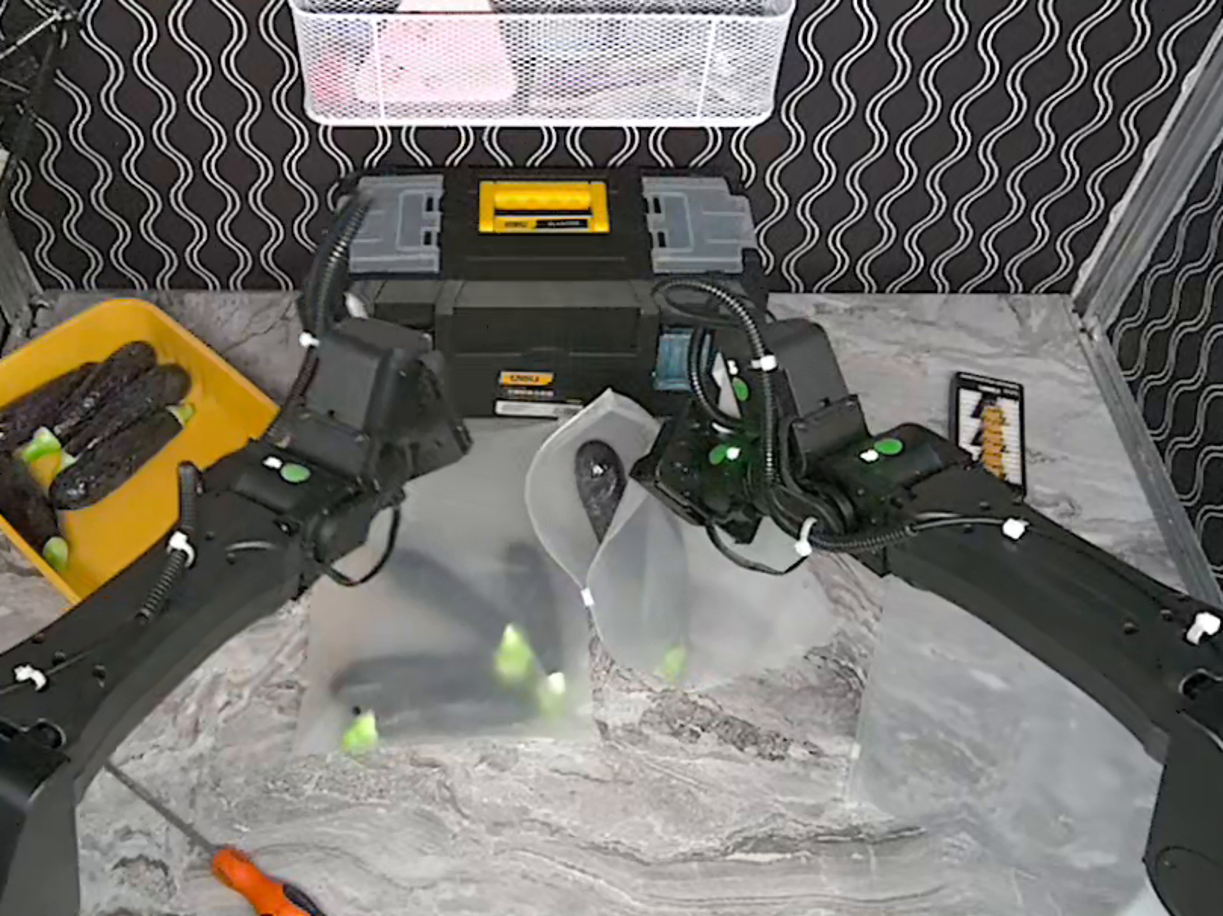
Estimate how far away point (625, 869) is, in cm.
85.5
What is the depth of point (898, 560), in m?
0.604
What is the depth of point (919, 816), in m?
0.883
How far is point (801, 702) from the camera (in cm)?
94.1
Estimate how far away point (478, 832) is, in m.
0.873
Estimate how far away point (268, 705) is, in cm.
93.9
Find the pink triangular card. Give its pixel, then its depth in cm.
(445, 44), 88.3 cm
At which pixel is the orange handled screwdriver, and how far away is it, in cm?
(286, 910), 81.0 cm
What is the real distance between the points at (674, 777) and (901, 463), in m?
0.379
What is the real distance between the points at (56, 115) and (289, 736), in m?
0.638
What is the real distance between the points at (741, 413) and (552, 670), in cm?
32.7
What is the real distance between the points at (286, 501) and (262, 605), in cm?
5.7
